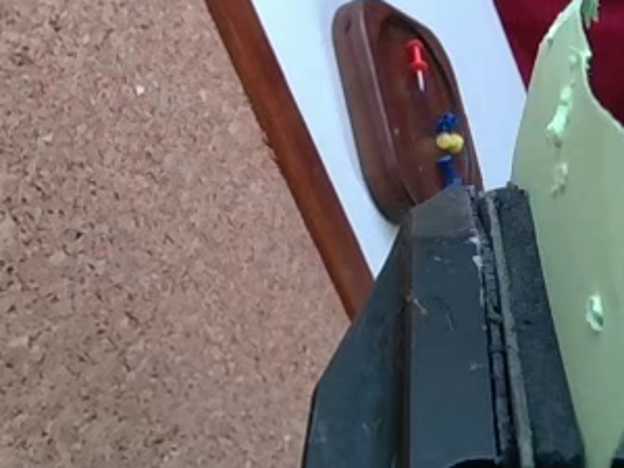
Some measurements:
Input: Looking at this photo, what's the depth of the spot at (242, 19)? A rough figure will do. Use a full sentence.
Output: The depth of the spot at (242, 19) is 0.22 meters.
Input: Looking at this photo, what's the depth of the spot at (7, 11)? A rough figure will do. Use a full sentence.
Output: The depth of the spot at (7, 11) is 0.16 meters.
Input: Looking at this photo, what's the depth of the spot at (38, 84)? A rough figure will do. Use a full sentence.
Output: The depth of the spot at (38, 84) is 0.16 meters.
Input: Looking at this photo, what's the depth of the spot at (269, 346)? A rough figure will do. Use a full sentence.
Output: The depth of the spot at (269, 346) is 0.20 meters.
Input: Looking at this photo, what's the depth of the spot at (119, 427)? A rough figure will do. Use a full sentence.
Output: The depth of the spot at (119, 427) is 0.15 meters.
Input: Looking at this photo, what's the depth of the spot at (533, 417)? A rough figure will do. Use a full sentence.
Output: The depth of the spot at (533, 417) is 0.06 meters.
